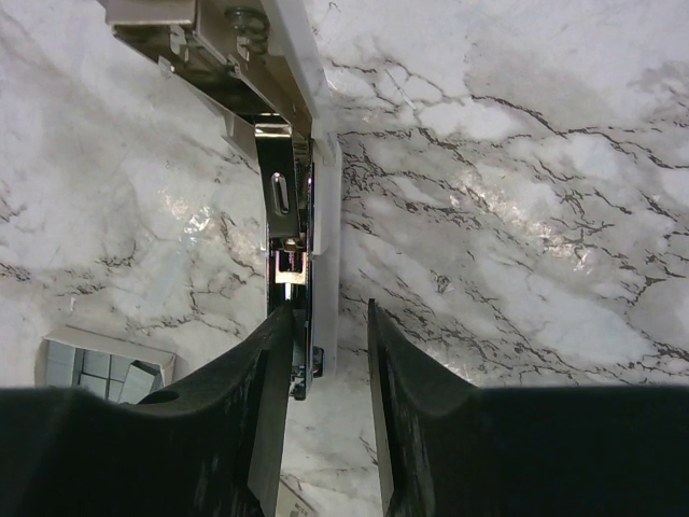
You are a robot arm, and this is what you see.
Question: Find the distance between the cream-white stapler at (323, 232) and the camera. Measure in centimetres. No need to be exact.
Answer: 15cm

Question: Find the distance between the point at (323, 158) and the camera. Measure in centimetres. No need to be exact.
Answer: 14cm

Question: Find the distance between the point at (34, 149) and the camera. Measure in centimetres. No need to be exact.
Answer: 18cm

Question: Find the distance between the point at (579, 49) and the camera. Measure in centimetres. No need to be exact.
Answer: 15cm

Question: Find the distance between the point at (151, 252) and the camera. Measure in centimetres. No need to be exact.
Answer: 18cm

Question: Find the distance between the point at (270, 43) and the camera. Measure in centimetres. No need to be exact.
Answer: 8cm

